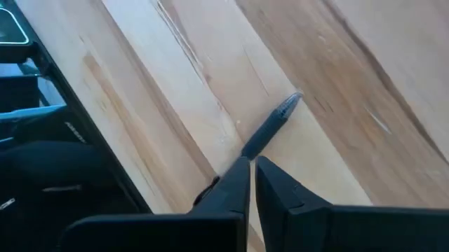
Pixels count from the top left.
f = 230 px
Q: In which direction and by how much should the end effector translate sideways to align with the black pen located at (276,120) in mm? No need to be exact. Answer in a sentence.
A: The TCP must translate sideways to align with the black pen located at (276,120), by 19 mm to the right.
Q: Looking at the wrist camera feed, what's the up/down separation between the black pen located at (276,120) and the gripper's pointing line in mm? No need to be exact. Answer in a sentence.
A: To bring the jaws onto the black pen located at (276,120) vertically in the wrist view, the gripper should travel 8 mm up.
Q: From the tips of the fingers, how far forward along the approach axis is the black pen located at (276,120) in mm? No need to be exact. Answer in a sentence.
A: Ignoring sideways offset, the black pen located at (276,120) is ahead of the fingertips along the tool axis by 44 mm.
